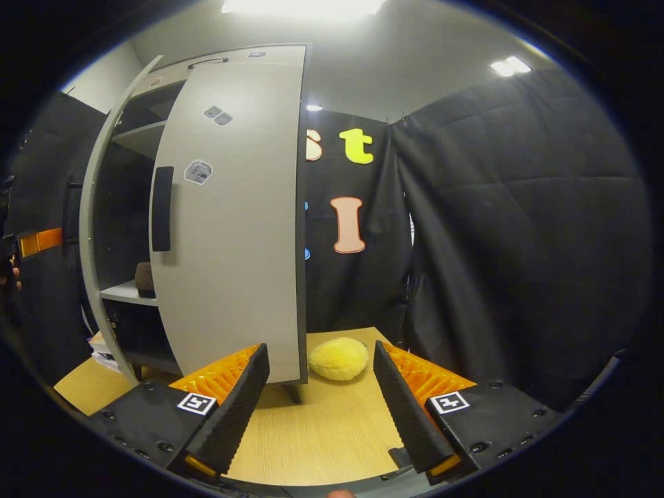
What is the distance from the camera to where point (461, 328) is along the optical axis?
0.78m

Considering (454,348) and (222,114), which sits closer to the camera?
(222,114)

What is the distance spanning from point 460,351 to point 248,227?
38.83 inches

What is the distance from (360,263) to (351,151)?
2.378ft

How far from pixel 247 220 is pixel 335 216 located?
2.743 feet

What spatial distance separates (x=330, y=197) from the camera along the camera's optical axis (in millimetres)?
1120

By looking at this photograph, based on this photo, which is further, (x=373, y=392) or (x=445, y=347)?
(x=445, y=347)

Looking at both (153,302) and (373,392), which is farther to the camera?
(373,392)

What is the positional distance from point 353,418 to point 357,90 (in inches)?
73.26

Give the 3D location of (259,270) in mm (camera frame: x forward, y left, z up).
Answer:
(326, 112, -37)

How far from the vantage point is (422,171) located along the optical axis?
3.371 feet

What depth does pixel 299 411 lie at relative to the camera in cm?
37.6

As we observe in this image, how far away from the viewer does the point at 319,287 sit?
1112mm

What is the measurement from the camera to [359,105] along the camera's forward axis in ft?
4.05

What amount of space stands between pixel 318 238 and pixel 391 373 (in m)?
1.02

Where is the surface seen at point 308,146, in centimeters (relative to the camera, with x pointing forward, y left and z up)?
(109.9, 12.1, 64.3)

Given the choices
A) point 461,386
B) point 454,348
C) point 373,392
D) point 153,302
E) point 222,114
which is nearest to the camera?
point 461,386

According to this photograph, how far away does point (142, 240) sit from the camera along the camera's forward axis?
503 millimetres

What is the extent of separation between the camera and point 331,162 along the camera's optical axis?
1.13 m

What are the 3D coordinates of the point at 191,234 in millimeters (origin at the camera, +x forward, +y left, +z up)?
(273, 202, 25)

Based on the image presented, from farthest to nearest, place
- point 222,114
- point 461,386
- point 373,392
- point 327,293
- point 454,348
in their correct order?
point 327,293 > point 454,348 > point 373,392 > point 222,114 > point 461,386

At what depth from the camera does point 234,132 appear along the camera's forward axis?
0.932ft

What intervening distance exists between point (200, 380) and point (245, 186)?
0.30 metres
